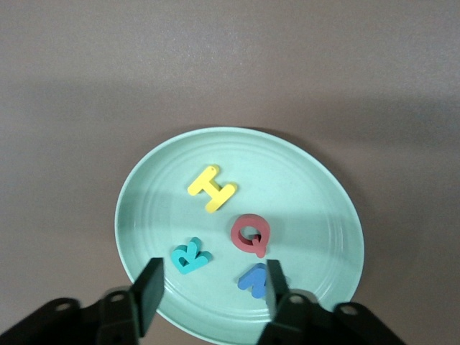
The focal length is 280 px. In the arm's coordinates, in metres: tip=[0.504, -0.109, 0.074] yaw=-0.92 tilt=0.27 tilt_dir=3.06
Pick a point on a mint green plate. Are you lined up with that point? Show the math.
Mint green plate: pixel (310, 216)
Going straight down, the gripper lands at: (235, 226)
Offset right in the image ≈ 0.060 m
Offset up in the image ≈ 0.010 m
Image right, in the arm's axes = (cos(yaw), sin(yaw)) = (cos(-0.92), sin(-0.92)) = (0.606, -0.796)
Image up, in the arm's axes = (-sin(yaw), cos(yaw)) = (0.796, 0.606)
Move = offset right × image right + offset up × image up = 0.060 × (0.606, -0.796) + 0.010 × (0.796, 0.606) = (0.044, -0.042) m
Target = tip + move = (0.504, -0.109) + (0.044, -0.042) = (0.548, -0.151) m
Length of the move = √(0.044² + (-0.042)²) = 0.061 m
Lined up (within 0.02 m)? 0.061 ≥ 0.02, so no
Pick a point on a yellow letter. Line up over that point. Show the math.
Yellow letter: pixel (211, 188)
Going straight down, the gripper lands at: (235, 226)
Offset right in the image ≈ -0.019 m
Offset up in the image ≈ 0.032 m
Image right, in the arm's axes = (cos(yaw), sin(yaw)) = (cos(-0.92), sin(-0.92)) = (0.606, -0.796)
Image up, in the arm's axes = (-sin(yaw), cos(yaw)) = (0.796, 0.606)
Move = offset right × image right + offset up × image up = -0.019 × (0.606, -0.796) + 0.032 × (0.796, 0.606) = (0.014, 0.035) m
Target = tip + move = (0.504, -0.109) + (0.014, 0.035) = (0.518, -0.074) m
Length of the move = √(0.014² + 0.035²) = 0.038 m
Lined up before the move (within 0.02 m)? 0.038 ≥ 0.02, so no
